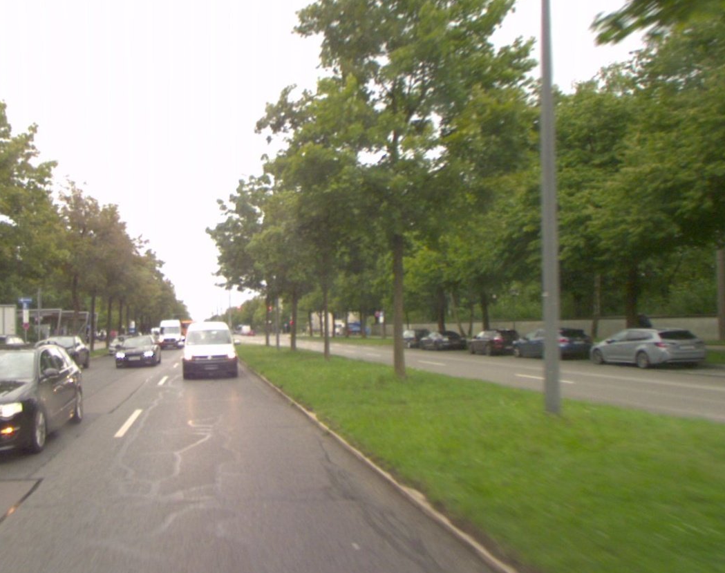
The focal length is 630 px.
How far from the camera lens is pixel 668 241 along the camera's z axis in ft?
99.5

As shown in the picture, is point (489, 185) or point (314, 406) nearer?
point (314, 406)

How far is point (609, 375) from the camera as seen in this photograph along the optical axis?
2364 centimetres

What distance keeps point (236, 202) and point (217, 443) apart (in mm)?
21651

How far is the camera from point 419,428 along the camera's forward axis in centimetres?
864

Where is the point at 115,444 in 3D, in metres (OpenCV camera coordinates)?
(-3.68, 2.34, 8.62)

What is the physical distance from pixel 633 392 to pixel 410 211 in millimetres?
8169

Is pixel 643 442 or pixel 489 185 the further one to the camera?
pixel 489 185

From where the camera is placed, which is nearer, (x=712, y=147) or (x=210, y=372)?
(x=210, y=372)

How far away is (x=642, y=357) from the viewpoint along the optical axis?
25.9 meters

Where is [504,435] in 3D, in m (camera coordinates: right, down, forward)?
(1.53, 1.78, 8.03)

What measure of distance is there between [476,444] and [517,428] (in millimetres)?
897

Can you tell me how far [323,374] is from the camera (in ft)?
62.8

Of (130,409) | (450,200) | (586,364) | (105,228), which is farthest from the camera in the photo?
(105,228)

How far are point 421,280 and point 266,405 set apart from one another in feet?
105

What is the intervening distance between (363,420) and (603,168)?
26.0m

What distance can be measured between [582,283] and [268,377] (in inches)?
1699

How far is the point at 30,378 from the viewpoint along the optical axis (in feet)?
28.7

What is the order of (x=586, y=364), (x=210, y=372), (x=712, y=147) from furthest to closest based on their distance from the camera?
(x=586, y=364) → (x=712, y=147) → (x=210, y=372)

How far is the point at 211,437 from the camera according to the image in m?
9.26

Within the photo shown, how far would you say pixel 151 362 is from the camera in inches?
1045

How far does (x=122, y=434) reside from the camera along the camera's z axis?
30.8ft

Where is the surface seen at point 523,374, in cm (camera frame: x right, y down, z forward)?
(501, 307, 2346)
